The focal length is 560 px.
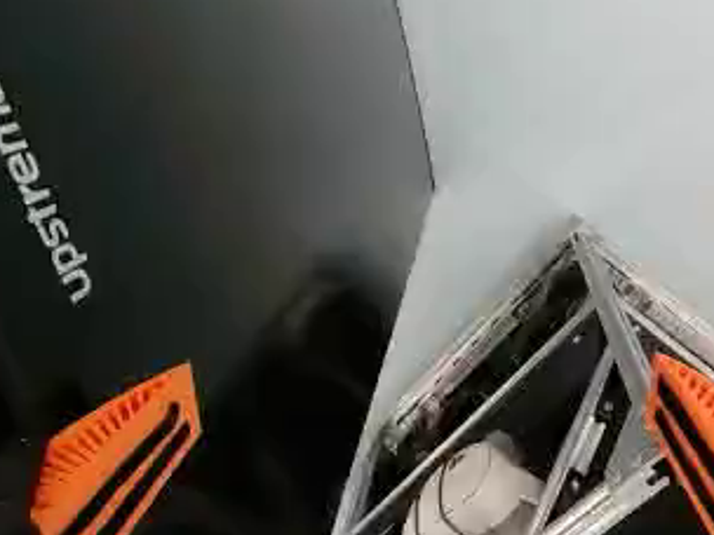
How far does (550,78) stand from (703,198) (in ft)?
0.971

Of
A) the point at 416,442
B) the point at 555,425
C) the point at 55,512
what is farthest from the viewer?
the point at 416,442

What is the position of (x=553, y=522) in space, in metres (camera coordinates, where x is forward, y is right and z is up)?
(0.422, 0.151, -0.195)

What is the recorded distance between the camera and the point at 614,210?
82.8cm

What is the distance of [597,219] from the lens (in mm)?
838

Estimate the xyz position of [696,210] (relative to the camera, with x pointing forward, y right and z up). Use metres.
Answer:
(0.799, 0.516, 0.087)

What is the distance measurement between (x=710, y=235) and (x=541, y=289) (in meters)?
0.276

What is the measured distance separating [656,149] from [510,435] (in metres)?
0.473

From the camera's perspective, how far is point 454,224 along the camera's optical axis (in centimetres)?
89.7

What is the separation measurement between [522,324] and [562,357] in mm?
251

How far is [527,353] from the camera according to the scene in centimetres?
83.7

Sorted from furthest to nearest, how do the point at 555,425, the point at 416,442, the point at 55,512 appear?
the point at 416,442 > the point at 555,425 > the point at 55,512

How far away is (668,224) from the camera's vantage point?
814mm

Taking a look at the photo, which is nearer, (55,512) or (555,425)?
(55,512)

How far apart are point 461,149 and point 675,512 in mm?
574

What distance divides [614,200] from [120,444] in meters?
0.829

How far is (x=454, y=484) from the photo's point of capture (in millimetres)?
589

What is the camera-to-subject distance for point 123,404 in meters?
0.156

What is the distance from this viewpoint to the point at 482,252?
90.5 centimetres

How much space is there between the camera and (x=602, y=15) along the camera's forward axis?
73.3 cm

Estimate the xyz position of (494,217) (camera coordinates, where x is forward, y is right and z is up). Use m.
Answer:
(0.877, 0.221, 0.081)
